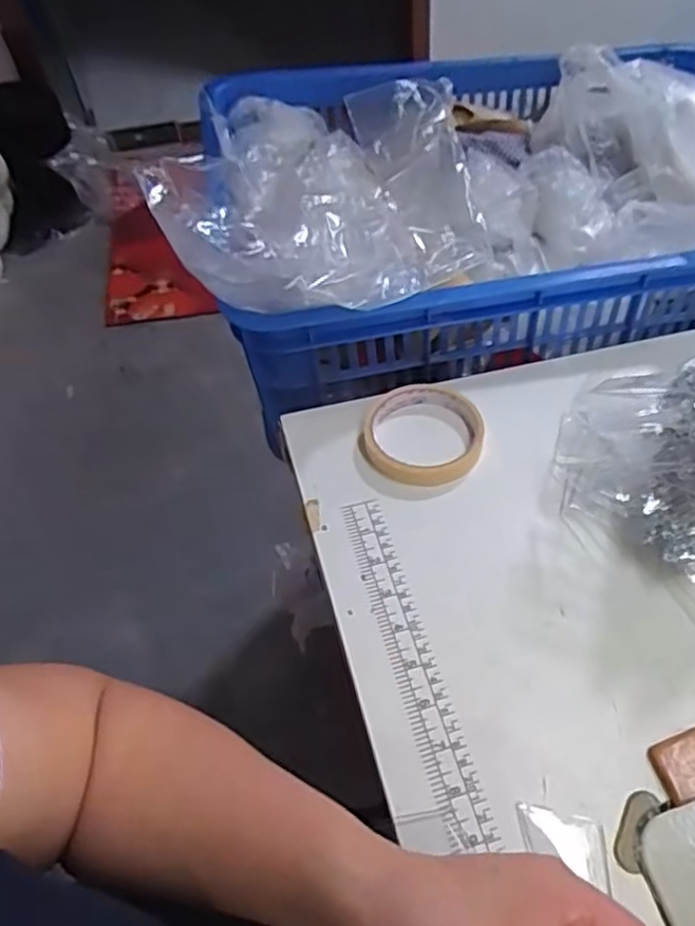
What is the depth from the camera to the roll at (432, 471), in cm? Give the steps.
Edges: (358, 436), (484, 436)
Real size across the view ≈ 9.5 cm
Size in pixels = 484 - 358 = 126 px
Focal length ≈ 700 px
Distance = focal length * real size / size in pixels = 700 * 9.5 / 126 = 52.8 cm
